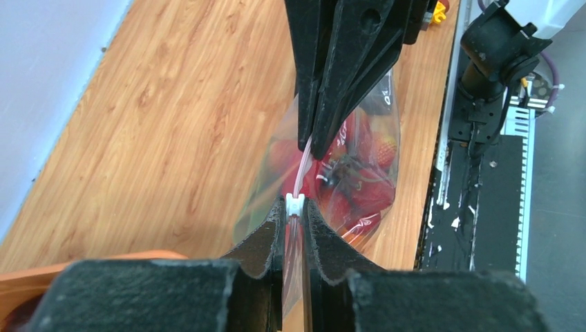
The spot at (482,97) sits 0.46 metres from the camera.
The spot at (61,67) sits 0.60 metres from the camera.
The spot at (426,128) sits 0.48 metres from the camera.
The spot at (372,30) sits 0.12 metres from the camera.
